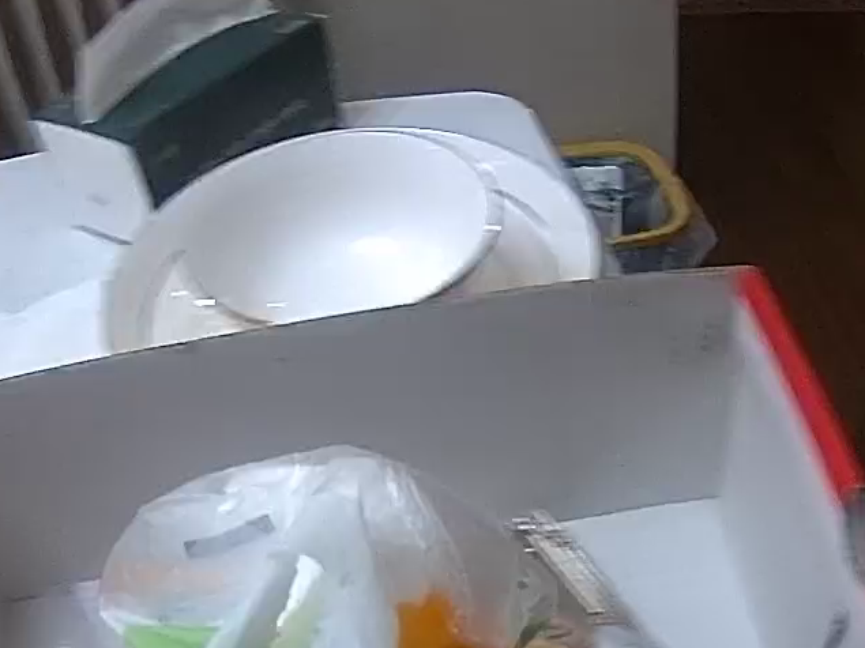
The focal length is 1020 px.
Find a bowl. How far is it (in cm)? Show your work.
Position in the image: (342, 221)
Edge pixels: (180, 247), (499, 196)
Size in pixels = √((499 - 180)² + (247 - 196)²) = 323 px
Physical size ≈ 11.6 cm
Depth = focal length × physical size / size in pixels = 1020 × 11.6 / 323 = 36.6 cm
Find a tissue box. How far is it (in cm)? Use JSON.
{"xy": [244, 91], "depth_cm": 49.4}
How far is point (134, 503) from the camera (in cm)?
33.9
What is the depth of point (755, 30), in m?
2.075
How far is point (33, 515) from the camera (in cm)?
34.0
